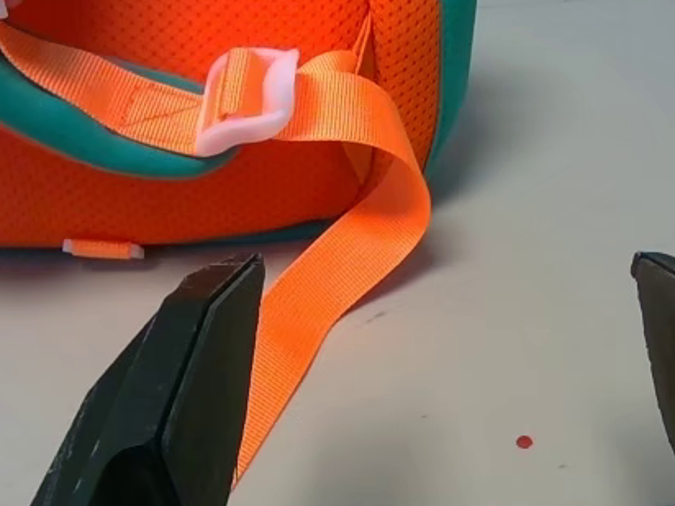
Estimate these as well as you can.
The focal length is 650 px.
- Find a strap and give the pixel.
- (325,256)
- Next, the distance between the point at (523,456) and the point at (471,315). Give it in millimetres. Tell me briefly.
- Roughly 59 millimetres.
